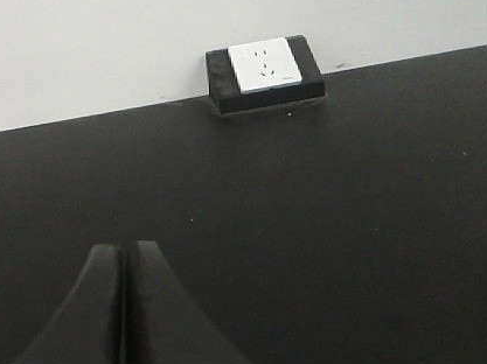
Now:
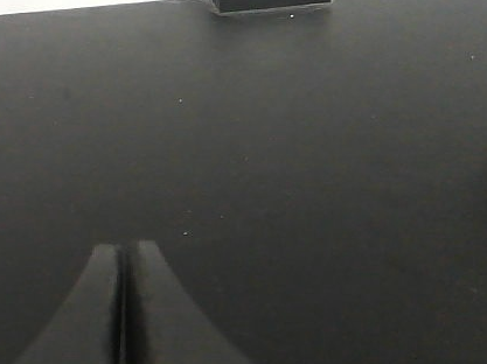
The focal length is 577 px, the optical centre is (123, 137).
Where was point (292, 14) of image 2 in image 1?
[289, 112]
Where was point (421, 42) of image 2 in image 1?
[413, 137]
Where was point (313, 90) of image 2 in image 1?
[315, 198]
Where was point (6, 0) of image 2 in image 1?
[18, 115]
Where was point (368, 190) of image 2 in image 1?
[376, 312]
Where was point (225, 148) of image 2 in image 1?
[238, 271]
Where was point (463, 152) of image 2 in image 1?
[462, 262]
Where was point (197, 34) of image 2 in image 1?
[201, 139]
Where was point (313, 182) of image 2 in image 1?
[323, 306]
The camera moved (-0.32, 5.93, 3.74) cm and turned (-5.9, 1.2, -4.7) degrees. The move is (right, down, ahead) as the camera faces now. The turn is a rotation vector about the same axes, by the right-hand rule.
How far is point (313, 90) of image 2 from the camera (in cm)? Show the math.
In image 1: (315, 198)
Lens distortion: small
With the camera's turn undone = (315, 198) rotated by (5.9, -1.2, 4.7) degrees = (297, 153)
Disparity in y = 153 - 90 = 63 px
Pixels from centre = 153 - 137 = 16 px
Depth = (focal length * move down - pixels from centre * move ahead) / disparity = (577 * 5.93 - 16 * 3.74) / 63 = (3421.61 - 59.84) / 63 = 3361.77 / 63 = 53.4 cm
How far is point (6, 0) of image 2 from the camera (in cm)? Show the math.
In image 1: (18, 115)
Lens distortion: small
With the camera's turn undone = (18, 115) rotated by (5.9, -1.2, 4.7) degrees = (9, 46)
Disparity in y = 46 - 0 = 46 px
Pixels from centre = 46 - 137 = -91 px
Depth = (focal length * move down - pixels from centre * move ahead) / disparity = (577 * 5.93 - (-91) * 3.74) / 46 = (3421.61 - (-340.34)) / 46 = 3761.95 / 46 = 81.8 cm
